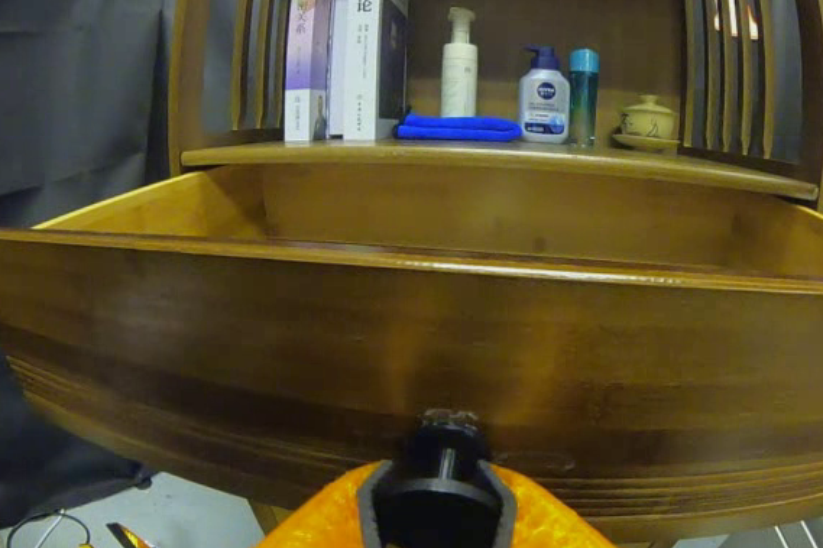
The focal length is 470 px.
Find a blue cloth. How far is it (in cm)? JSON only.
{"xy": [421, 127], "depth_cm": 48.5}
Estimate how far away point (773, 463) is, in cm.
14.9
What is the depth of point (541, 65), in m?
0.504
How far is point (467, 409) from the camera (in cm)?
14.9
